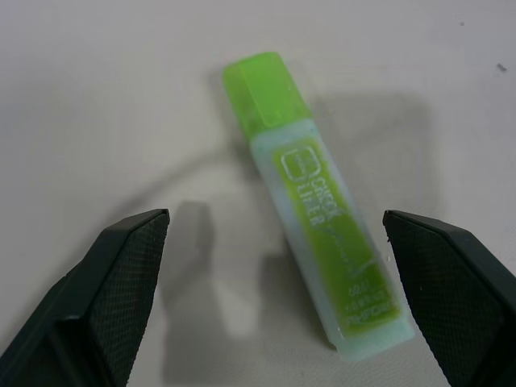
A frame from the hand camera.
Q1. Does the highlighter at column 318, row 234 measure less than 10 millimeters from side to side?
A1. No

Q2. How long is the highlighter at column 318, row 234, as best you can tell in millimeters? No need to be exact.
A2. About 106 millimeters

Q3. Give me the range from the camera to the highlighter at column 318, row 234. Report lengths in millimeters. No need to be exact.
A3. About 98 millimeters

